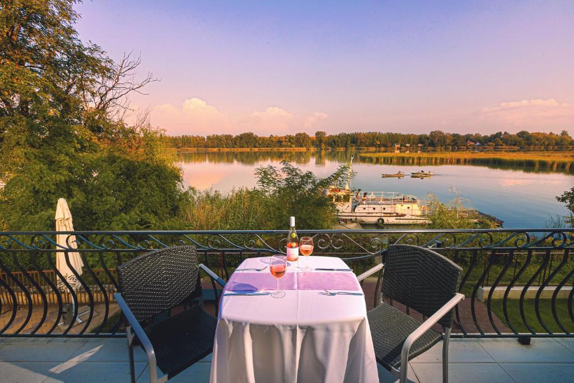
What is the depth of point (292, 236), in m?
1.90
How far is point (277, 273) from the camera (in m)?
1.59
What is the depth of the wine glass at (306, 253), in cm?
196.6
